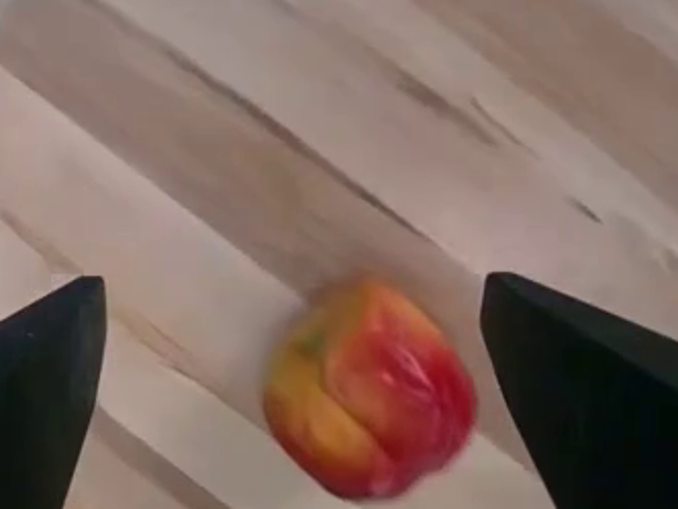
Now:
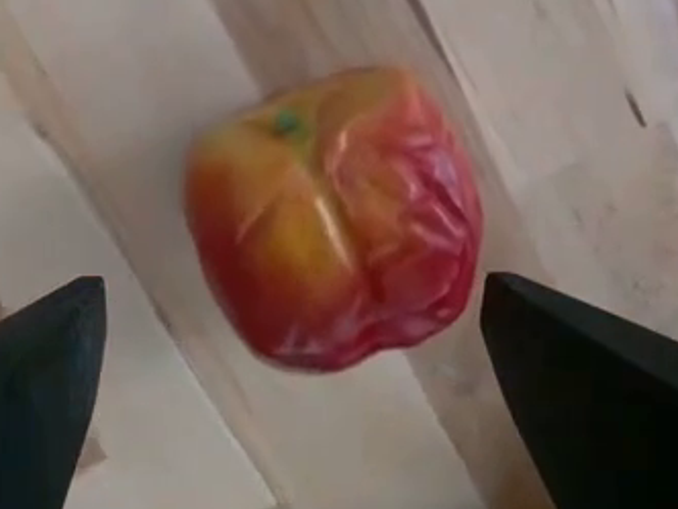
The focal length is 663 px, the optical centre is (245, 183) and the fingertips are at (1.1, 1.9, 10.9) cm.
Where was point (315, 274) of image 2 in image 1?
[347, 452]
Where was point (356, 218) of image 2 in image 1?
[355, 412]
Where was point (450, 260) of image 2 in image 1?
[430, 417]
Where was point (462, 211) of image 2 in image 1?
[428, 380]
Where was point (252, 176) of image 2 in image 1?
[290, 399]
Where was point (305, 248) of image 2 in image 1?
[333, 437]
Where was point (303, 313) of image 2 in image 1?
[353, 476]
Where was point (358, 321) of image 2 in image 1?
[389, 474]
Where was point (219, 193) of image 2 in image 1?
[278, 413]
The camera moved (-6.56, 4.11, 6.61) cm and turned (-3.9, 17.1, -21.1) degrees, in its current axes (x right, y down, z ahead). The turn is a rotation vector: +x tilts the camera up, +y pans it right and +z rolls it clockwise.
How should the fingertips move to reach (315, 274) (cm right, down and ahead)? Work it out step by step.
Match in image 1: (347, 452)
Lens distortion: small
Corrected for the turn = (347, 452) rotated by (3.9, -17.1, 21.1) degrees = (56, 388)
Disparity in x = 56 - 315 = -259 px
Pixels from centre = 56 - 245 = -189 px
Depth = (focal length × move right - pixels from centre × move ahead) / disparity = (663 × (-6.56) - (-189) × 6.61) / (-259) = (-4349.28 - (-1249.29)) / (-259) = -3099.99 / (-259) = 12.0 cm
Right of the camera = (x - centre x) × depth / focal length = (315 - 245) × 12.0 / 663 = 1.3 cm
Down from the camera = (y - centre y) × depth / focal length = (274 - 183) × 12.0 / 663 = 1.6 cm
Offset = (right, down, depth) - fingertips = (1.3, 1.6, 12.0) - (1.1, 1.9, 10.9) = (0.2, -0.3, 1.1) cm
Between the fingers? maybe
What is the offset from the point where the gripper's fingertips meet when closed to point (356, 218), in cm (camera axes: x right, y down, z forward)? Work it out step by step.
Match in image 1: (355, 412)
Lens distortion: small
Corrected for the turn = (355, 412) rotated by (3.9, -17.1, 21.1) degrees = (78, 354)
Disparity in x = 78 - 356 = -278 px
Pixels from centre = 78 - 245 = -167 px
Depth = (focal length × move right - pixels from centre × move ahead) / disparity = (663 × (-6.56) - (-167) × 6.61) / (-278) = (-4349.28 - (-1103.87)) / (-278) = -3245.41 / (-278) = 11.7 cm
Right of the camera = (x - centre x) × depth / focal length = (356 - 245) × 11.7 / 663 = 2.0 cm
Down from the camera = (y - centre y) × depth / focal length = (218 - 183) × 11.7 / 663 = 0.6 cm
Offset = (right, down, depth) - fingertips = (2.0, 0.6, 11.7) - (1.1, 1.9, 10.9) = (0.9, -1.3, 0.8) cm
Between the fingers? maybe
